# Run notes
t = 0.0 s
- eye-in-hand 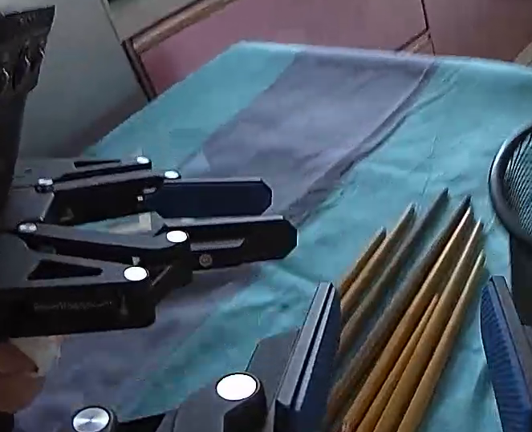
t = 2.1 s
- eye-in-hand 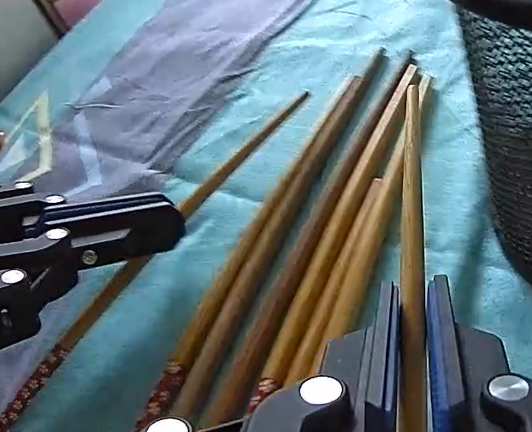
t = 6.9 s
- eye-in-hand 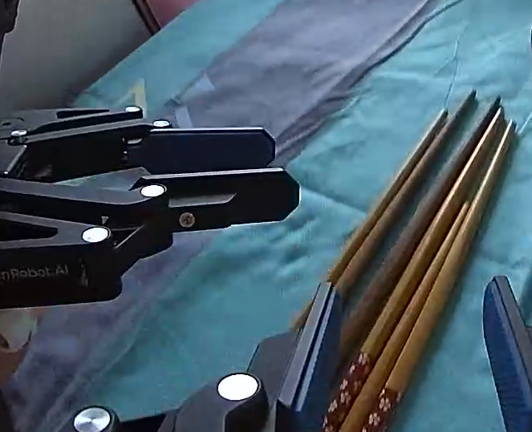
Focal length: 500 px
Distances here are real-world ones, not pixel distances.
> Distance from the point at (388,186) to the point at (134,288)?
Straight line: 14.6 cm.
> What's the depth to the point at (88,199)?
14.1 cm, roughly.
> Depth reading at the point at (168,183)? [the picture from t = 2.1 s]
23.3 cm from the camera.
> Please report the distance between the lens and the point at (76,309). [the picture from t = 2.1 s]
It's about 21.0 cm away.
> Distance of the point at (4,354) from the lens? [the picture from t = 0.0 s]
It's 18.5 cm away.
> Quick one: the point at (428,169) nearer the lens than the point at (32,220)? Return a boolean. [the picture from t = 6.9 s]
False
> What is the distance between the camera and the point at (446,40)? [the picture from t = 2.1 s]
The depth is 20.7 cm.
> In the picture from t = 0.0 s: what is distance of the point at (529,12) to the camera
Estimated at 152.3 cm.
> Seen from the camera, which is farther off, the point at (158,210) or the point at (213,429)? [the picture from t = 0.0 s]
My answer is the point at (158,210).
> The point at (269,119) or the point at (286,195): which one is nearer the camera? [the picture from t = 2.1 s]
The point at (286,195), by the look of it.
